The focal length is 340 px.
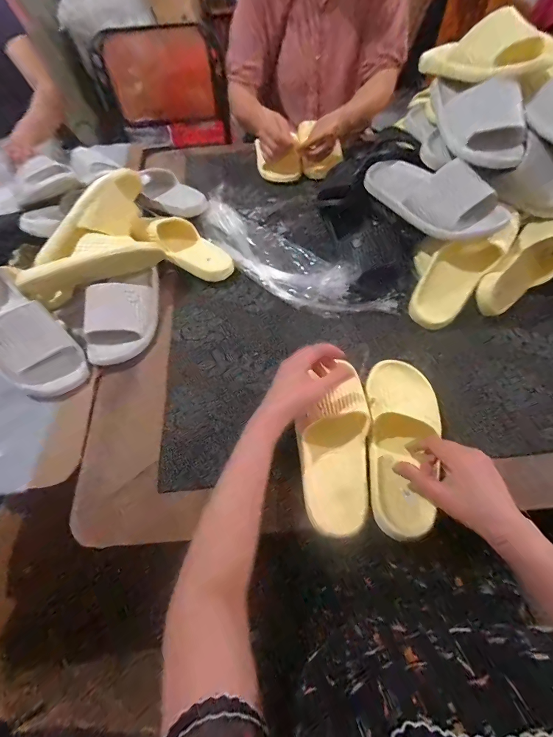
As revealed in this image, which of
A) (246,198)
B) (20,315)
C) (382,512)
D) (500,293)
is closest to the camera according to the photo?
(382,512)

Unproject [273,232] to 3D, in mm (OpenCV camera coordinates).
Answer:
(-7, -295, 731)

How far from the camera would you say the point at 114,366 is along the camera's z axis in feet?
1.900

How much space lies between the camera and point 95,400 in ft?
1.786

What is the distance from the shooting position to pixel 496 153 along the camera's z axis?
542mm

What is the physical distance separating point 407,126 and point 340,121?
0.542ft

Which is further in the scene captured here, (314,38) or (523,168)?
(314,38)

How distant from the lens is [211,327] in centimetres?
61.9

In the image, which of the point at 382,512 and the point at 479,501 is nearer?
the point at 479,501

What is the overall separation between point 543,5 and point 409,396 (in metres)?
1.293

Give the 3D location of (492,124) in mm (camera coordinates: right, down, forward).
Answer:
(367, -415, 572)

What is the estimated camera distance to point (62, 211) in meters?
0.663

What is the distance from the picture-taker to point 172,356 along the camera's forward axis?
0.591 meters

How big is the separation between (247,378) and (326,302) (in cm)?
21.0

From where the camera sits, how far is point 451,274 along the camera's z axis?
1.956 ft

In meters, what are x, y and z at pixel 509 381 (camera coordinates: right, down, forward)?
(0.372, 0.021, 0.537)

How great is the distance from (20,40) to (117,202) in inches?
27.48

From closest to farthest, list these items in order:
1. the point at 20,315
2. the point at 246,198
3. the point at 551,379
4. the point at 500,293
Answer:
the point at 20,315 < the point at 551,379 < the point at 500,293 < the point at 246,198

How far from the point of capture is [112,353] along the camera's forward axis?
0.575 m

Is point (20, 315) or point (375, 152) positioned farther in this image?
point (375, 152)

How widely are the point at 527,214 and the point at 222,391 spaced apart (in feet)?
1.994

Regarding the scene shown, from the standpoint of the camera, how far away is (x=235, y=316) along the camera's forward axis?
0.630m

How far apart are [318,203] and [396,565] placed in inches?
27.62
